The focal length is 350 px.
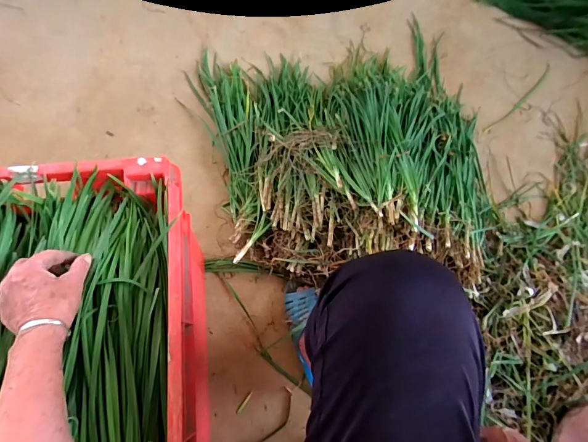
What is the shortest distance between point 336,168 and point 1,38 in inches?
41.93

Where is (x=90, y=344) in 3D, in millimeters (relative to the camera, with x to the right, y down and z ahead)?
(-255, 155, 436)

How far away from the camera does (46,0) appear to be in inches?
42.76

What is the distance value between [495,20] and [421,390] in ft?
4.495

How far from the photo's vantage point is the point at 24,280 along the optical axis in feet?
1.277

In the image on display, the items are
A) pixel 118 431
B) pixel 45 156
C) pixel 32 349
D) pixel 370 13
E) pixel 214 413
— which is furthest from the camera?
pixel 370 13

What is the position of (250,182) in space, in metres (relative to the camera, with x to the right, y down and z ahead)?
(-0.102, -0.090, 0.814)

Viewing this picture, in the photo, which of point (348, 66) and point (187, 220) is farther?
point (348, 66)

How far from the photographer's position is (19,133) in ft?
2.907

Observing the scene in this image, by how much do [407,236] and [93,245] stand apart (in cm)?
52.5

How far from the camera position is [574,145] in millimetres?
1021

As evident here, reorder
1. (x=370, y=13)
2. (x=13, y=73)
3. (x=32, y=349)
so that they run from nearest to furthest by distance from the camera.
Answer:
(x=32, y=349) → (x=13, y=73) → (x=370, y=13)

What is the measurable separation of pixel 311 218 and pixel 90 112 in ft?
2.289

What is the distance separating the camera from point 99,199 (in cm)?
53.3

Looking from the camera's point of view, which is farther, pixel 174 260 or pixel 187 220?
pixel 187 220

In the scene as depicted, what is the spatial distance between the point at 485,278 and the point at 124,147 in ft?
3.052

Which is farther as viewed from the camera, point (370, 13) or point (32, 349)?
point (370, 13)

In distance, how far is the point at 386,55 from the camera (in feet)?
3.605

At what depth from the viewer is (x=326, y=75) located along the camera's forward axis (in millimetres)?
1026

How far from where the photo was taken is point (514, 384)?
67.8cm

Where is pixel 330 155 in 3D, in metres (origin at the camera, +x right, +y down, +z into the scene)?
(0.082, -0.145, 0.774)

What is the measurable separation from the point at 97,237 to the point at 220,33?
859 millimetres

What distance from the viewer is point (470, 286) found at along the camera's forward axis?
2.158 ft
